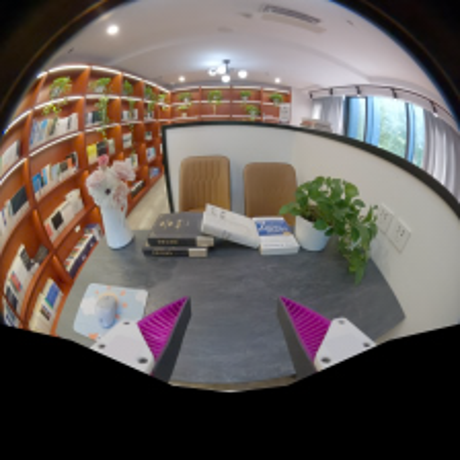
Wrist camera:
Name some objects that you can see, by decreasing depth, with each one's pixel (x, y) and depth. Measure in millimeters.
potted green plant: [251, 109], 3819 mm
potted green plant: [214, 97], 3625 mm
potted green plant: [278, 97], 3581 mm
potted green plant: [185, 97], 3579 mm
brown chair: [204, 179], 1398 mm
brown chair: [267, 185], 1211 mm
blue and white book: [276, 235], 667 mm
black book: [179, 228], 630 mm
white book: [218, 222], 614 mm
white vase: [118, 233], 610 mm
white vase: [311, 239], 602 mm
black book: [150, 251], 594 mm
potted green plant: [323, 208], 472 mm
pink flower: [120, 169], 466 mm

